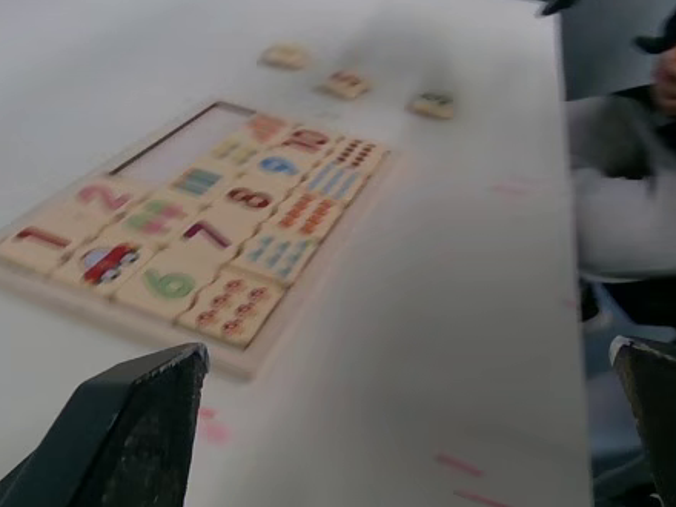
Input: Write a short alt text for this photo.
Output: A wooden number puzzle lies partly finished on a white table, with a few loose pieces beyond it and dark gripper fingers at the edges.
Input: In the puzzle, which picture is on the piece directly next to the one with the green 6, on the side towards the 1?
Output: The piece with the red vehicle is next to the green 6.
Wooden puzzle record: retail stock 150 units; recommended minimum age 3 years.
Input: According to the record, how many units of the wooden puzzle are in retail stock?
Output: 150 units
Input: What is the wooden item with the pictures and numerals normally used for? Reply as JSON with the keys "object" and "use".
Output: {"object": "wooden number puzzle", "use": "helping children learn numbers and counting"}
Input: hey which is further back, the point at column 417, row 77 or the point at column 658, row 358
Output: The point at column 417, row 77
